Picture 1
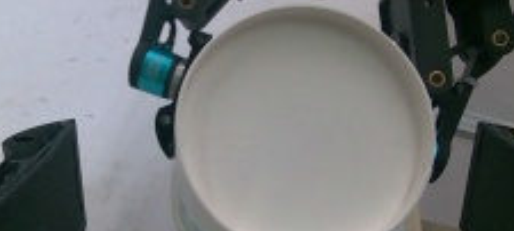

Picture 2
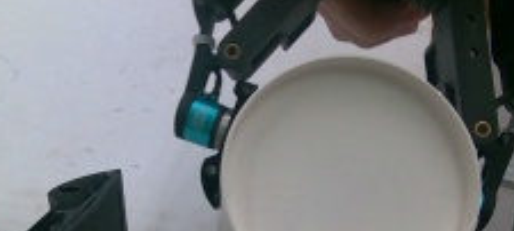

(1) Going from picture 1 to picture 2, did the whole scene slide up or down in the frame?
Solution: Down.
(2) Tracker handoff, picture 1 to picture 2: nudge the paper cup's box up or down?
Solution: Down.
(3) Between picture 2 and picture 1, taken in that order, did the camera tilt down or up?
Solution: Down.
